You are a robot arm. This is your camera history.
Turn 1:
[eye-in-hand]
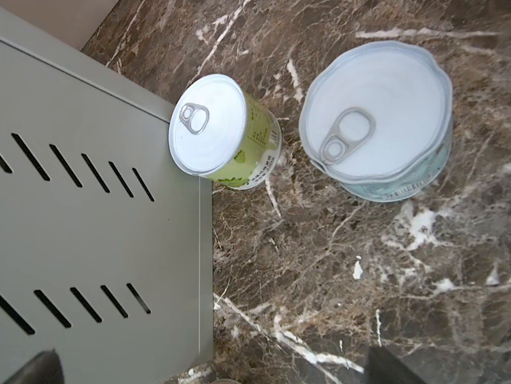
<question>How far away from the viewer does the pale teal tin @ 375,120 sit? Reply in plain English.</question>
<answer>From where the picture was taken, the pale teal tin @ 375,120 is about 17.5 cm away.</answer>
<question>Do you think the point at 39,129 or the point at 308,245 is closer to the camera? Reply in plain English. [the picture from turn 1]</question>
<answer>Between the point at 39,129 and the point at 308,245, the one that comes first in depth is the point at 39,129.</answer>
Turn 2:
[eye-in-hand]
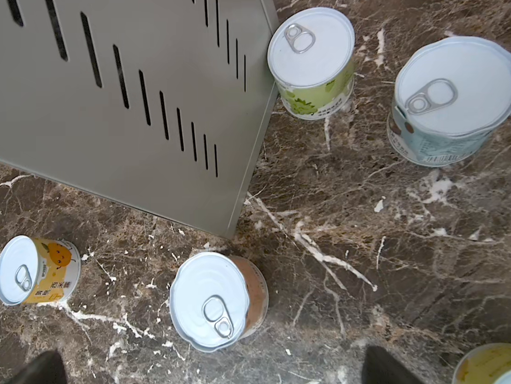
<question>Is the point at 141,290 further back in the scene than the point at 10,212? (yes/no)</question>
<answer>no</answer>
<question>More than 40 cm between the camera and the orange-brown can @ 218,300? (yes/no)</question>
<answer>no</answer>
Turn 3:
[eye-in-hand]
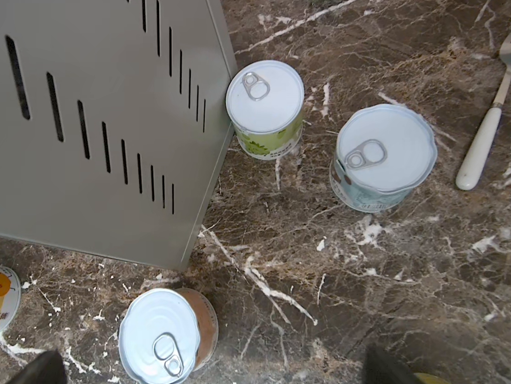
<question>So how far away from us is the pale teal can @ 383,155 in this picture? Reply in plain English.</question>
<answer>Looking through the camera, the pale teal can @ 383,155 is about 27.3 cm away.</answer>
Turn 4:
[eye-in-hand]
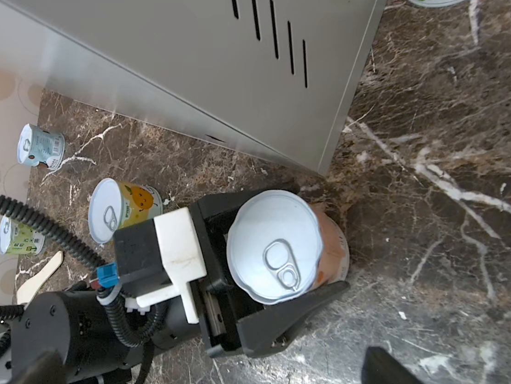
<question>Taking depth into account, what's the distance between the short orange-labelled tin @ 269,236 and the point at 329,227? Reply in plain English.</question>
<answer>The vector from the short orange-labelled tin @ 269,236 to the point at 329,227 has a length of 4.2 cm.</answer>
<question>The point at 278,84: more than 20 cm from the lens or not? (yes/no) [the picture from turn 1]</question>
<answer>yes</answer>
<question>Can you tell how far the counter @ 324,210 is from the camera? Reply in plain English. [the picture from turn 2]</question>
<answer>The counter @ 324,210 lies at roughly 31.0 cm from the camera.</answer>
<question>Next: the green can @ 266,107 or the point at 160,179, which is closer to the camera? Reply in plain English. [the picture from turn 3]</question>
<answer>Checking the green can @ 266,107 against the point at 160,179, the one with less depth is the point at 160,179.</answer>
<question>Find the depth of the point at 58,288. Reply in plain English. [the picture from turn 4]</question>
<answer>The point at 58,288 lies at roughly 51.2 cm from the camera.</answer>
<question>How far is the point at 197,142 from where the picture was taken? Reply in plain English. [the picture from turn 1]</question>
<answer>The z-distance from the camera to the point at 197,142 is 23.7 cm.</answer>
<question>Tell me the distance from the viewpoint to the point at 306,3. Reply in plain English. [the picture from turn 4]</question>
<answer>The camera sees the point at 306,3 at a depth of 19.0 cm.</answer>
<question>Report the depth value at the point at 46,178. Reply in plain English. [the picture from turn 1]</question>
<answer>Seen from the camera, the point at 46,178 lies at a depth of 16.1 cm.</answer>
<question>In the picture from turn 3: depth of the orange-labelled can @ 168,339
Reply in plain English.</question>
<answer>Relative to the camera, the orange-labelled can @ 168,339 sits at a depth of 25.3 cm.</answer>
